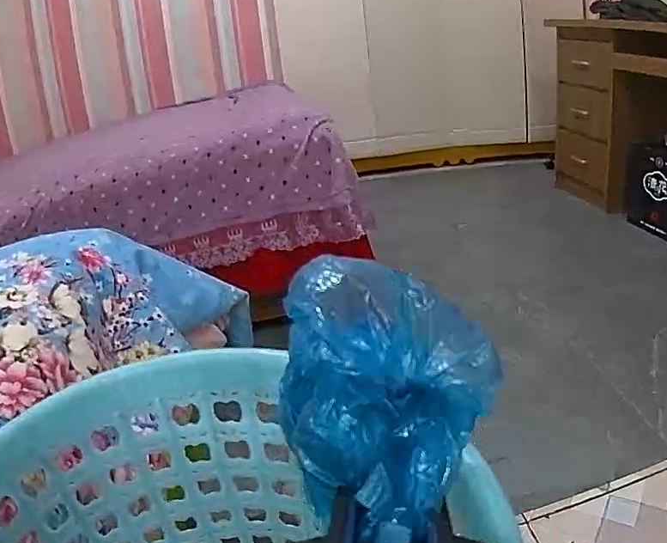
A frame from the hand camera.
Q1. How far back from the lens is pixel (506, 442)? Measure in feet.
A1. 2.8 ft

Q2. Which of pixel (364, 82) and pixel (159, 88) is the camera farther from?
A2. Pixel (159, 88)

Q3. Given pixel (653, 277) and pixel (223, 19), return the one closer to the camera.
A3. Pixel (653, 277)

